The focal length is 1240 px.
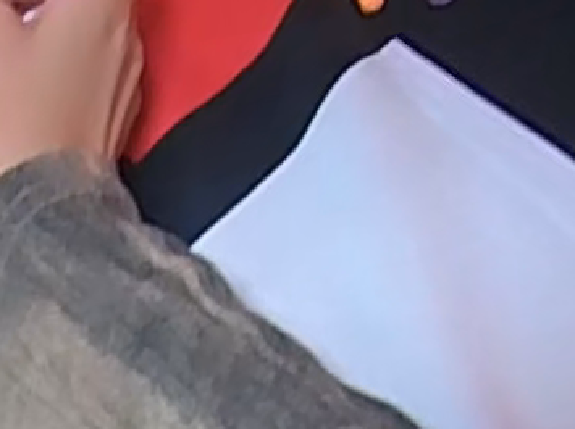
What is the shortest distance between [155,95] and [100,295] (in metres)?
0.13

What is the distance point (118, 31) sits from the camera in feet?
1.25

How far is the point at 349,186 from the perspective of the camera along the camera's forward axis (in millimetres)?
412

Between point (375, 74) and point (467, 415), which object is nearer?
point (467, 415)

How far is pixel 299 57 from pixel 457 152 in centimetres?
6.6

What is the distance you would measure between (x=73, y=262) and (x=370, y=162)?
12.8 cm

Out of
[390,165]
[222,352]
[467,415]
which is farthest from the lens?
[390,165]

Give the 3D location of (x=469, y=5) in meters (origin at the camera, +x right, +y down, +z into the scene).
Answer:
(0.065, -0.075, 0.465)

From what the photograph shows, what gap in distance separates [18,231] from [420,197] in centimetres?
14.0

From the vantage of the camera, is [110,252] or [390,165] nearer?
[110,252]

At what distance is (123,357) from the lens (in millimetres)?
315

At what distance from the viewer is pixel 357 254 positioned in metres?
0.40

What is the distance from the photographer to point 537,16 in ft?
1.52

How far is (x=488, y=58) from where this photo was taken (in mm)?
451

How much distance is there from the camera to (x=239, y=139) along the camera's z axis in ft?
1.39

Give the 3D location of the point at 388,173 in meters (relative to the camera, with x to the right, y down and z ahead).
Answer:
(0.033, -0.013, 0.415)

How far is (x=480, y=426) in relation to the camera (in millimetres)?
365

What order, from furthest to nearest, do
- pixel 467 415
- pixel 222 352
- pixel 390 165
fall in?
pixel 390 165
pixel 467 415
pixel 222 352

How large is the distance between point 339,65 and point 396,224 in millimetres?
69

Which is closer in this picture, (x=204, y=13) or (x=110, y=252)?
(x=110, y=252)

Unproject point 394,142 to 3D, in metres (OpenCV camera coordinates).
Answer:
(0.035, -0.024, 0.422)

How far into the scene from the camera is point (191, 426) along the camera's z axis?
12.14 inches

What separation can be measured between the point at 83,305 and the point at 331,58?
6.33 inches
